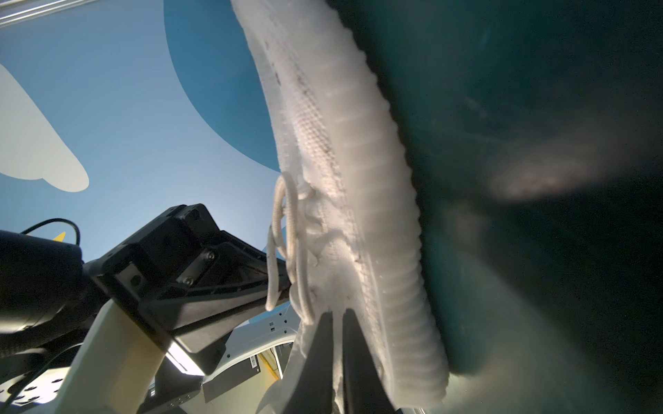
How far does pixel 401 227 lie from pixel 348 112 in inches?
1.70

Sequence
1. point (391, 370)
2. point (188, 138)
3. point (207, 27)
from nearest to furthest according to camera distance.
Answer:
point (391, 370)
point (207, 27)
point (188, 138)

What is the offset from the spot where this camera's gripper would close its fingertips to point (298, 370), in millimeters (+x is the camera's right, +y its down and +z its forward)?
(-20, 46, 38)

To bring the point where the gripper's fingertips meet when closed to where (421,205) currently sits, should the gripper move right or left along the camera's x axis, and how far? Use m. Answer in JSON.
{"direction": "right", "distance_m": 0.034}

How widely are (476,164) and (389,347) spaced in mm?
97

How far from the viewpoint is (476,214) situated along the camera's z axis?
0.208ft

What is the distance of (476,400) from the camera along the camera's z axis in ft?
0.390

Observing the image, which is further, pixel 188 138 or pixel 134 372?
pixel 188 138

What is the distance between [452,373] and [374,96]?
15.2 centimetres

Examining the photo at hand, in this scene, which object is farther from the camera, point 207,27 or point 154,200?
point 154,200

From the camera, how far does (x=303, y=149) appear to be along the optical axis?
0.094 meters

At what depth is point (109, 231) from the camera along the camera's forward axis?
650mm

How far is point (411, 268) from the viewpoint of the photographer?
0.097 meters

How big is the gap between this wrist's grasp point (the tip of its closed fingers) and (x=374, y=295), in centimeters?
2.2

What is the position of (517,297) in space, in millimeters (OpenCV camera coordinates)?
(48, 27, 62)

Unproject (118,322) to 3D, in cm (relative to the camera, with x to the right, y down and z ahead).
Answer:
(-12.8, 7.3, 13.7)

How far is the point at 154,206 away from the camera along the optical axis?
0.662 meters

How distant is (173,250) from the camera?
158 mm

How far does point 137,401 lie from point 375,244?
0.550ft

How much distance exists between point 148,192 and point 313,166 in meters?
0.753

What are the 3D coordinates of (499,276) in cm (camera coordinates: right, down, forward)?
(4.6, 2.3, 6.5)

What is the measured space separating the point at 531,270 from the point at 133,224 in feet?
2.862

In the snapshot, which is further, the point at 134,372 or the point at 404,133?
the point at 134,372

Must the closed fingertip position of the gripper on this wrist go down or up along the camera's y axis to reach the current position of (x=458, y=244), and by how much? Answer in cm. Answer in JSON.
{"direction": "up", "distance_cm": 3.3}

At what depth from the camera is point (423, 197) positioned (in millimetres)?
86

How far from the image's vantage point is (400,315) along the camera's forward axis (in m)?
0.108

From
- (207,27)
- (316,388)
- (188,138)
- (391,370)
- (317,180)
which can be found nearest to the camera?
(316,388)
